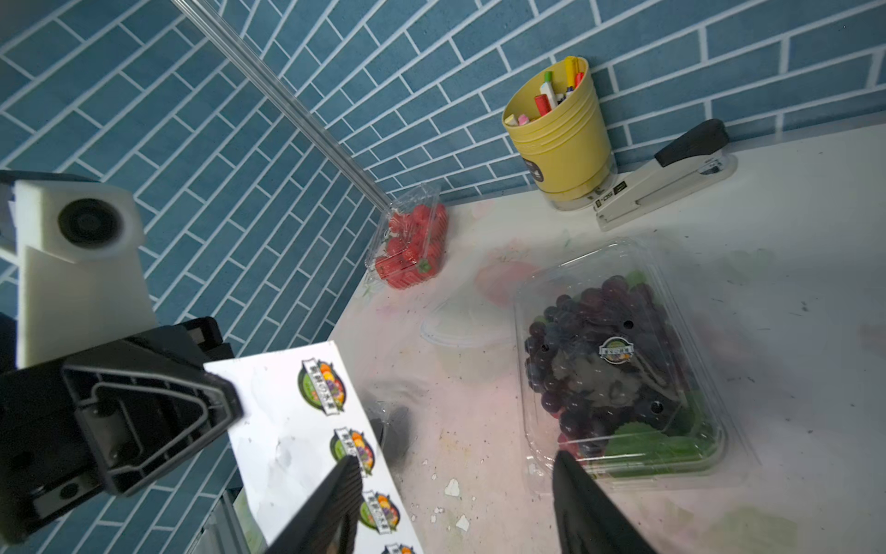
Q1. If the gripper moved sideways into the round sticker at (617, 352), which side of the gripper, right or left, would trail behind the contact, as the camera sees it?
A1. left

Q2. On a round trip from its current spot to the round sticker at (617, 352) and back, does the gripper's outbound leg head left in the camera view?
A2. no

